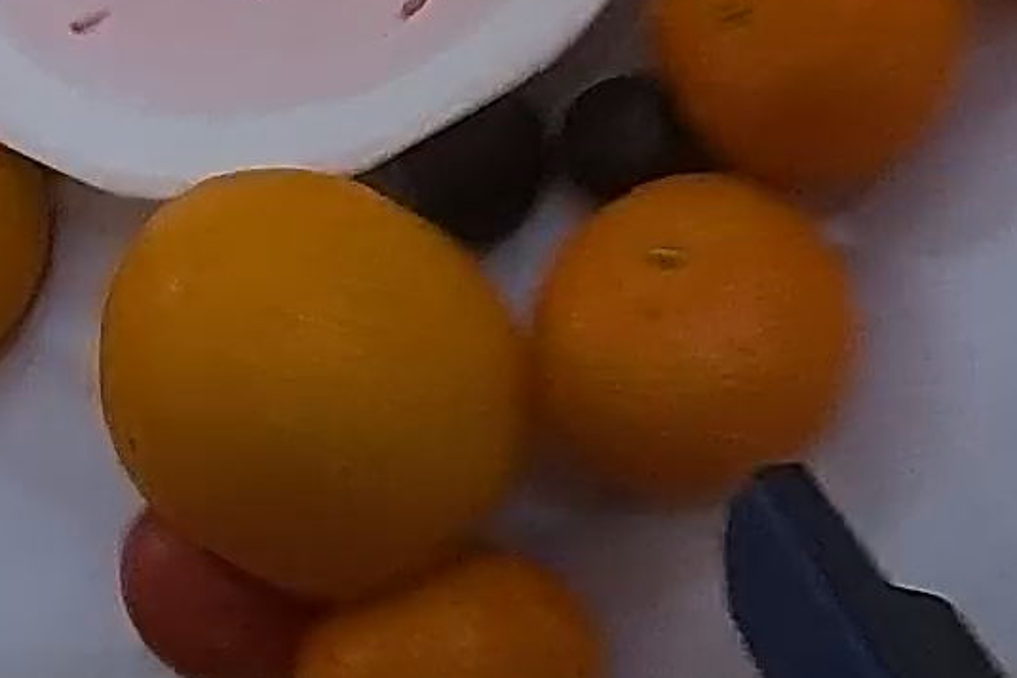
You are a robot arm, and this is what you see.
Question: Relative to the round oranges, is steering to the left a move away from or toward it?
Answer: toward

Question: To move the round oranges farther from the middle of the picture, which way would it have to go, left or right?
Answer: left

